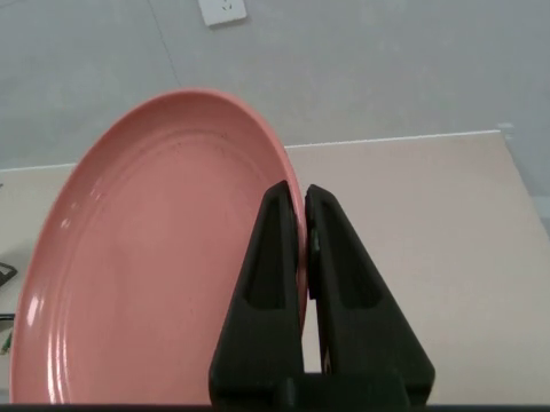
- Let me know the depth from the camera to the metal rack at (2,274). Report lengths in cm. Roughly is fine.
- 65 cm
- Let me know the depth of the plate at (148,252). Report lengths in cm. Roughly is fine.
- 16 cm
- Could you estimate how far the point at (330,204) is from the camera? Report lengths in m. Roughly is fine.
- 0.11 m
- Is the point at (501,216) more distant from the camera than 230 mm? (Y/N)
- Y
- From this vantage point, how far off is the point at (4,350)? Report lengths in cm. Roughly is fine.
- 50 cm
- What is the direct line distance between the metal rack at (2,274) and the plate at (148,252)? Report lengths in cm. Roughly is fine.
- 65 cm
